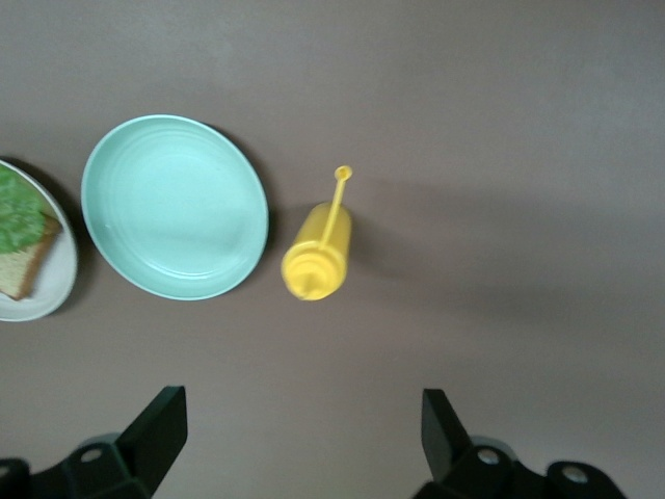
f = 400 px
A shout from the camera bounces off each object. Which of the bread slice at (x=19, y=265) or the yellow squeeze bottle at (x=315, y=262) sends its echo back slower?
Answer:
The bread slice
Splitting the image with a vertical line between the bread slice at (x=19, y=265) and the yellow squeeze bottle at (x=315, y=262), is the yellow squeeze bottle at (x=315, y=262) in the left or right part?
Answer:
Right
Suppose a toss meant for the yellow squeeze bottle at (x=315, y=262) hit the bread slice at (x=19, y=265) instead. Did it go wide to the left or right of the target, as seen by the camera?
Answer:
Left
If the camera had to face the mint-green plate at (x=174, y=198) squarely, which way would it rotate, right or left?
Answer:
Left
